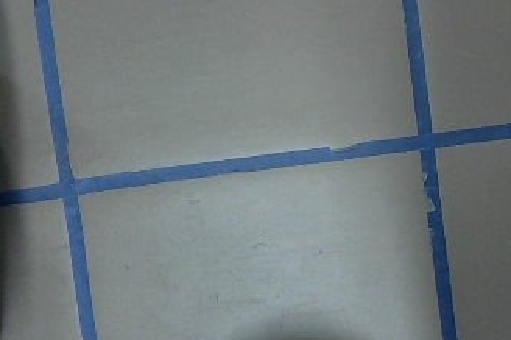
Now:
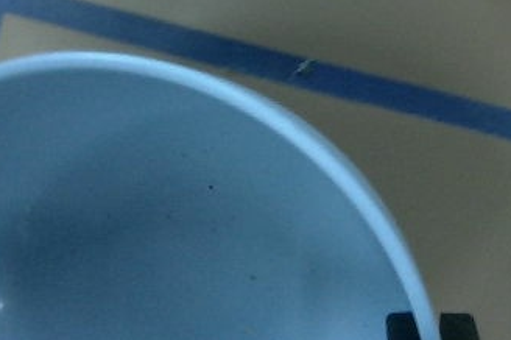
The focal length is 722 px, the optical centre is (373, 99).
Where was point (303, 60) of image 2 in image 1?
out of view
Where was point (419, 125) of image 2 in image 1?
out of view
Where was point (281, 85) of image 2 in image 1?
out of view
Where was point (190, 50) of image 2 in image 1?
out of view
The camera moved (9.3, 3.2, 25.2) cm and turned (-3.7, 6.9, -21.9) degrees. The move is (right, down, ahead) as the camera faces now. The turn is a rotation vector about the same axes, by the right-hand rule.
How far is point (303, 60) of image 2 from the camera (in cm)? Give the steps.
In image 1: out of view, so can't triangulate
Depth ≈ 23.7 cm
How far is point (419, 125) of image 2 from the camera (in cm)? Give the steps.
In image 1: out of view, so can't triangulate
Depth ≈ 24.2 cm
